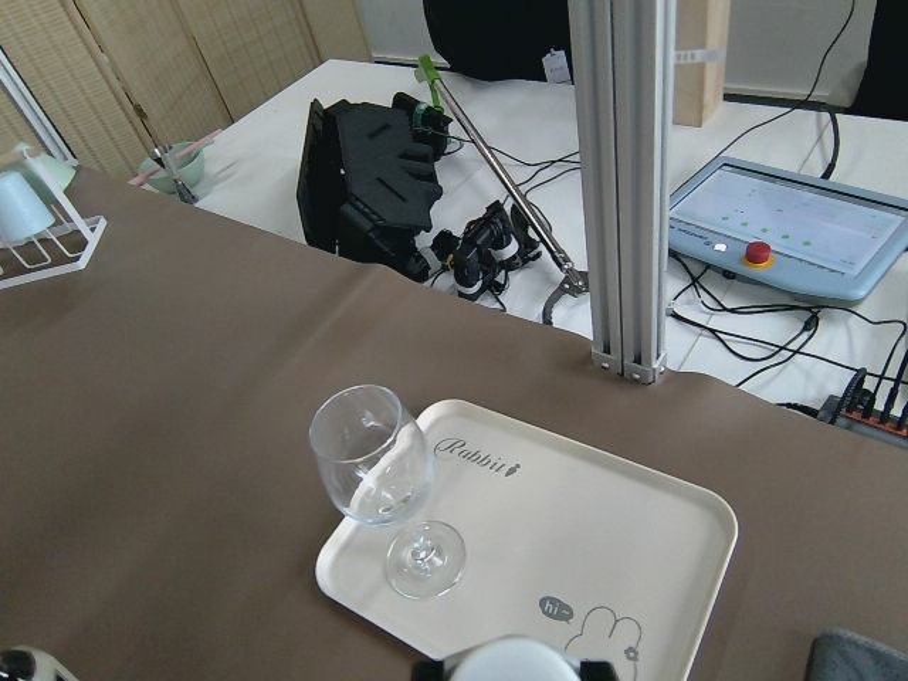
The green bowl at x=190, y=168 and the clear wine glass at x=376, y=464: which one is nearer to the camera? clear wine glass
